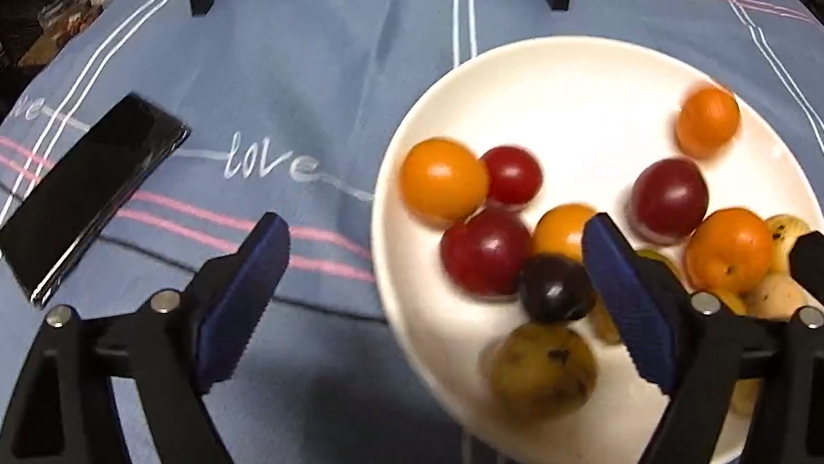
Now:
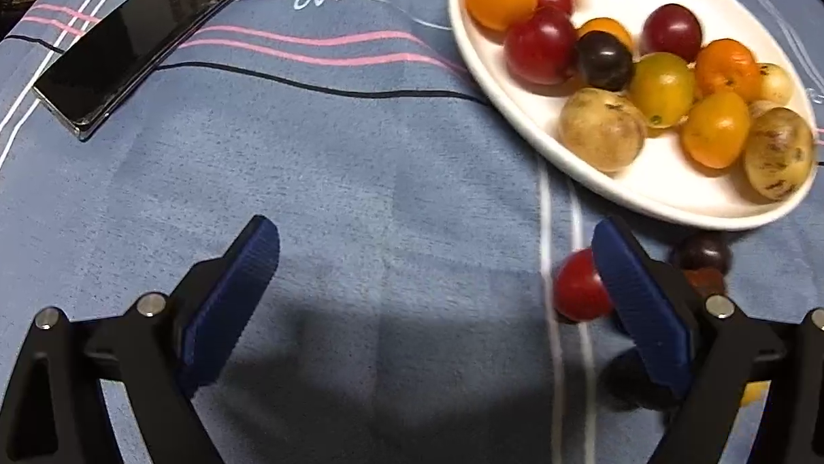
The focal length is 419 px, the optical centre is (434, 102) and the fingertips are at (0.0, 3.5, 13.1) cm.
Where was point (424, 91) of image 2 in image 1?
[341, 313]
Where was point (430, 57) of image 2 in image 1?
[352, 267]
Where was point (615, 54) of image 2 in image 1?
[564, 293]
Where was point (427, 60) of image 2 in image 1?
[348, 271]
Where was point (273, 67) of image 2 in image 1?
[197, 259]
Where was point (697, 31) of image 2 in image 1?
[700, 194]
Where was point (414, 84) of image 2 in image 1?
[331, 302]
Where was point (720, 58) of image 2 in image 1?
[723, 237]
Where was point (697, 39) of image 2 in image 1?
[698, 207]
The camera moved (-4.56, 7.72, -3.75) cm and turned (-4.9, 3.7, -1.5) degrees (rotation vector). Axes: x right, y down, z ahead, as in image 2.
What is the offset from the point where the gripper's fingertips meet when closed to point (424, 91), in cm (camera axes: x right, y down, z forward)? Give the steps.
Same point in image 1: (341, 313)
Lens distortion: too large to triangulate
Depth: about 19.7 cm
Right of the camera = (x - centre x) * depth / focal length = (424 - 434) * 19.7 / 419 = -0.5 cm
Down from the camera = (y - centre y) * depth / focal length = (91 - 102) * 19.7 / 419 = -0.5 cm
From the fingertips = (right, down, depth) - fingertips = (-0.5, -0.5, 19.7) - (0.0, 3.5, 13.1) = (-0.5, -4.0, 6.6) cm
Between the fingers? no
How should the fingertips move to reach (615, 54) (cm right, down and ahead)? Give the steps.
Same point in image 1: (564, 293)
Lens distortion: too large to triangulate
Depth: about 17.2 cm
Right of the camera: about 8.0 cm
Down from the camera: about -2.1 cm
From the fingertips = (right, down, depth) - fingertips = (8.0, -2.1, 17.2) - (0.0, 3.5, 13.1) = (8.0, -5.6, 4.1) cm
Between the fingers? no
